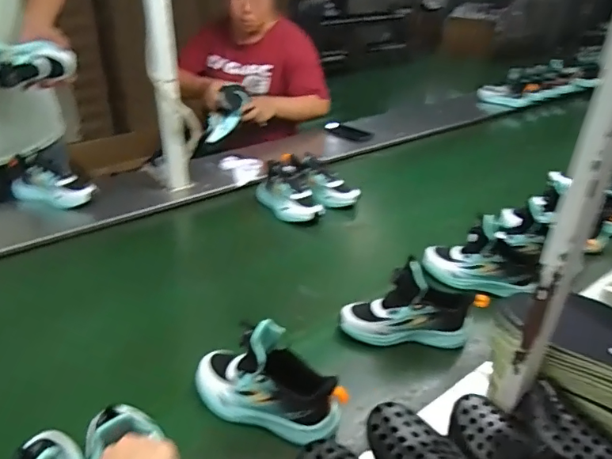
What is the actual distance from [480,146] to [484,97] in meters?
0.459

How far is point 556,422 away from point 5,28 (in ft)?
4.677

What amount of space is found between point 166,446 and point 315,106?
1.586 m

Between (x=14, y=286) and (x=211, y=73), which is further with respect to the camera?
(x=211, y=73)

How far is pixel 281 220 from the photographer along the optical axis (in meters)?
1.174

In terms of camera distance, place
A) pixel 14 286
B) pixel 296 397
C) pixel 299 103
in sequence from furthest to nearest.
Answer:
pixel 299 103
pixel 14 286
pixel 296 397

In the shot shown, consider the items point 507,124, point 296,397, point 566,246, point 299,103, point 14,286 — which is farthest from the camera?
point 507,124

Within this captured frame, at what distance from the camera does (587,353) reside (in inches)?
23.57

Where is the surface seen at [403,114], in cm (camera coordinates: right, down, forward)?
(42.2, -50.3, 212.2)

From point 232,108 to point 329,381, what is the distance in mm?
1163

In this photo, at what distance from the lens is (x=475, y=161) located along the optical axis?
6.896 ft

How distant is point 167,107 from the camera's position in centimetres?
119.4

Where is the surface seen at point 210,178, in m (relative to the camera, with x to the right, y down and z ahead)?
(-0.270, -0.145, 1.348)

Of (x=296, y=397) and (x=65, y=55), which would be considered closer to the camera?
(x=296, y=397)

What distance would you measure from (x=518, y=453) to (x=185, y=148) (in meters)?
1.032

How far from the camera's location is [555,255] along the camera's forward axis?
500 mm

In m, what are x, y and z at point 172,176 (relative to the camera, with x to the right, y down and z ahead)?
(-0.361, -0.144, 1.279)

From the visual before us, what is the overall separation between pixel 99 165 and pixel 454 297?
5.365 ft

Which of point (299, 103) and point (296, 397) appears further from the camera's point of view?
point (299, 103)

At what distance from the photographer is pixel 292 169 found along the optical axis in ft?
3.972

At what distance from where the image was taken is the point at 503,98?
2.337 m

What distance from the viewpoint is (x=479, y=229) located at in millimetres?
931

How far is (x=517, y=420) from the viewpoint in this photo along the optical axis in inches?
23.02
